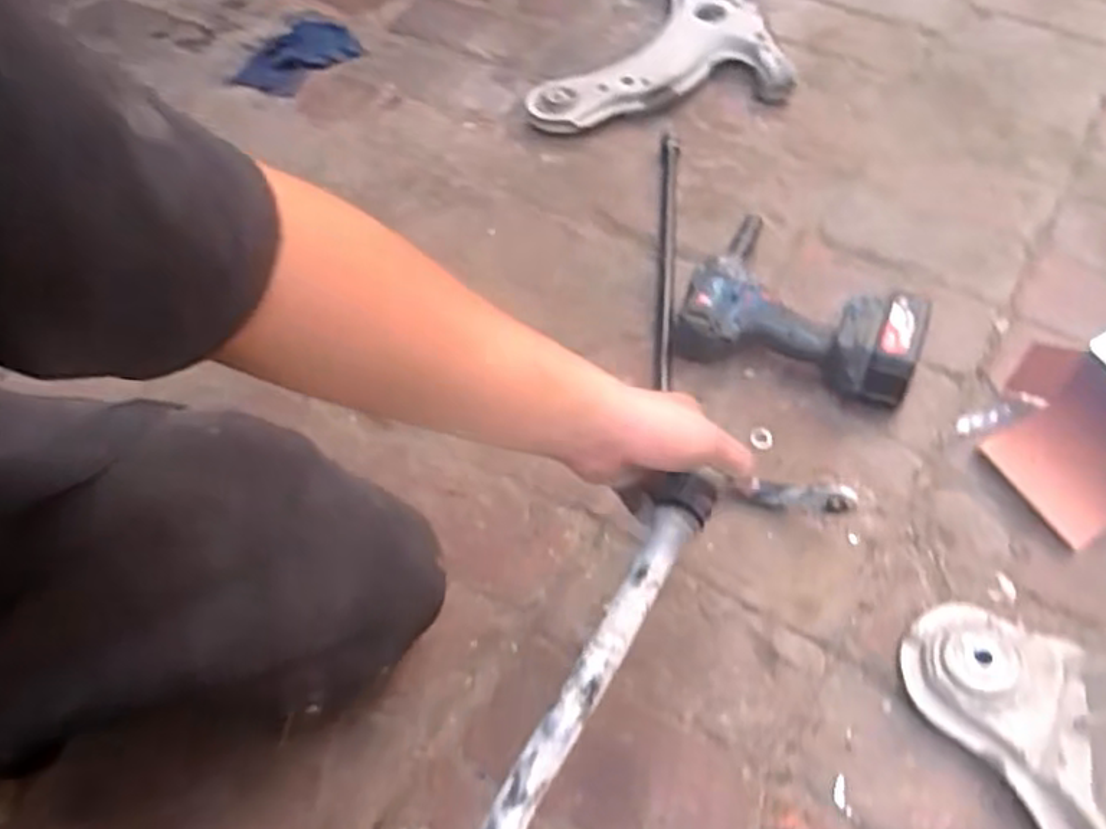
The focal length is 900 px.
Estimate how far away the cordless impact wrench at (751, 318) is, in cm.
97.4
